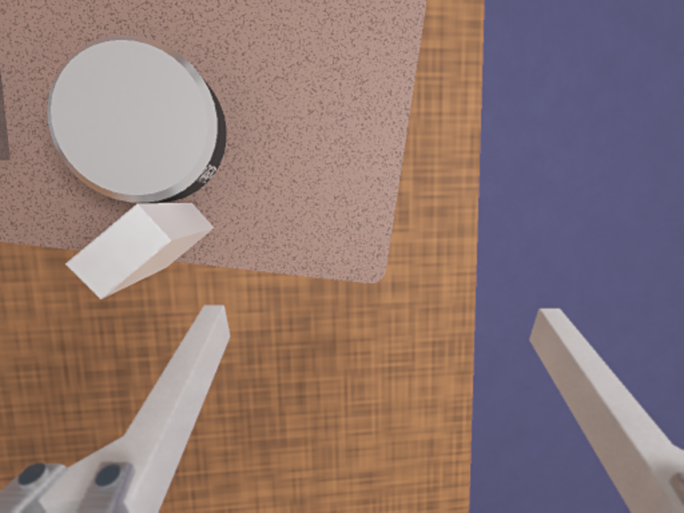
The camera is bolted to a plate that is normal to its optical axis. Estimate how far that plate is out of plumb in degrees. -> approximately 80°
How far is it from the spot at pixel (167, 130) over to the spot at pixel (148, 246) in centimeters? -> approximately 7 cm
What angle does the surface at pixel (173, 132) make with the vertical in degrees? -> approximately 90°
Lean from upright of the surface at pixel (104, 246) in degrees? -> approximately 90°
